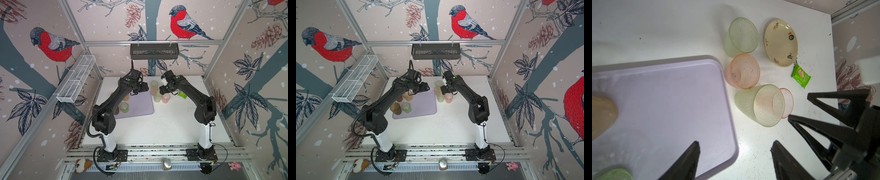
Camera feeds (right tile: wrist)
In which lateral direction, left or right, does the cream plate at 780,43 sit relative to the gripper? -> Confirmed: right.
To center the gripper's aim on the cream plate at 780,43, which vertical direction in the camera picture? -> Looks like up.
The cream plate at 780,43: how far in front of the fingers, along the direction the hand points? -> Roughly 32.8cm ahead of the tips.
Is the tool tip left of the lilac tray at 670,93? Write 1 for yes and 0 for no. -> 0
By how much should the gripper move forward to bring its tips level with the lilac tray at 670,93? -> 14.1cm ahead.
